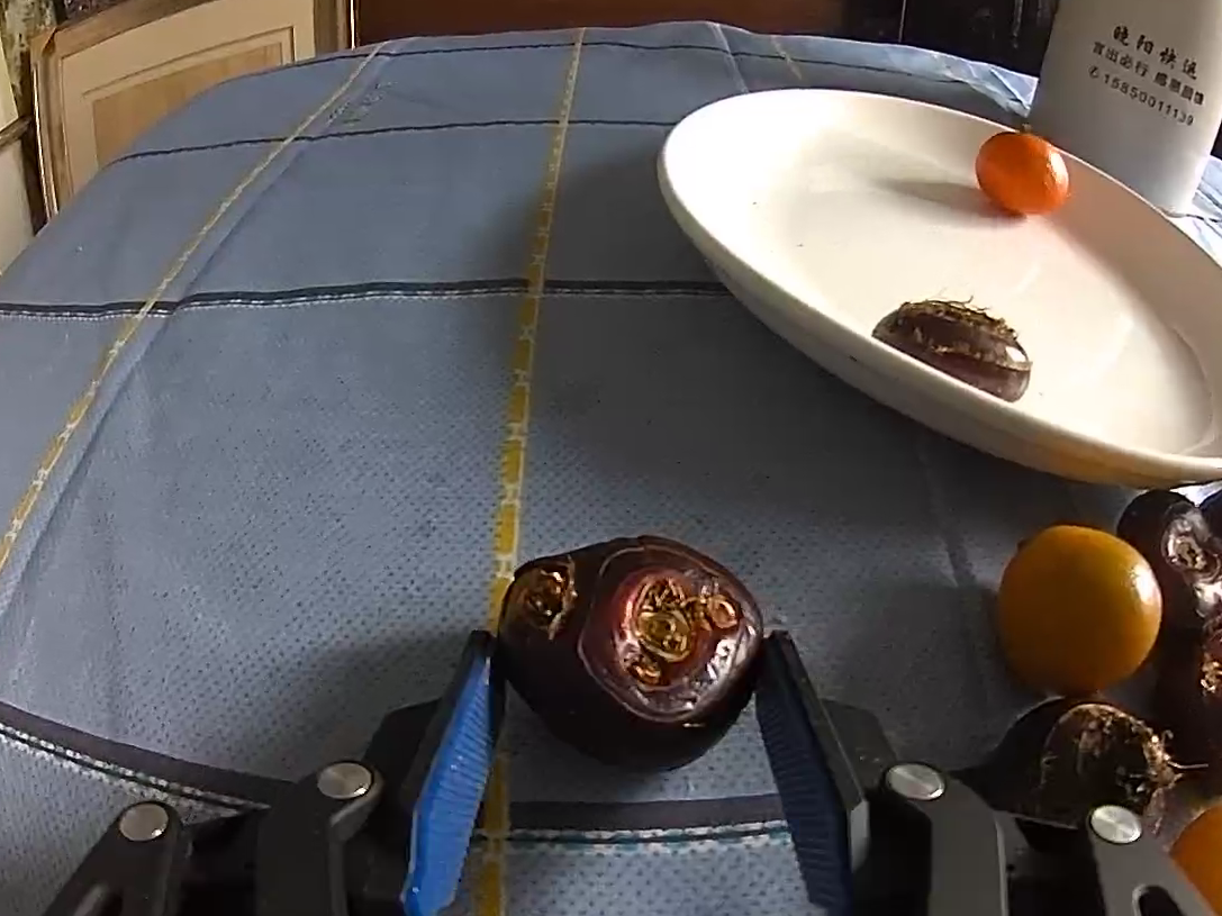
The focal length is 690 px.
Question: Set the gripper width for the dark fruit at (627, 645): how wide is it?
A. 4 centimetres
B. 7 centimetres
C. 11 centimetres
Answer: A. 4 centimetres

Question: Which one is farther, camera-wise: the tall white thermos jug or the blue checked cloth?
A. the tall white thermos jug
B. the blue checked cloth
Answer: A. the tall white thermos jug

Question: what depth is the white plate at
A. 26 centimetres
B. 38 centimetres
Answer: A. 26 centimetres

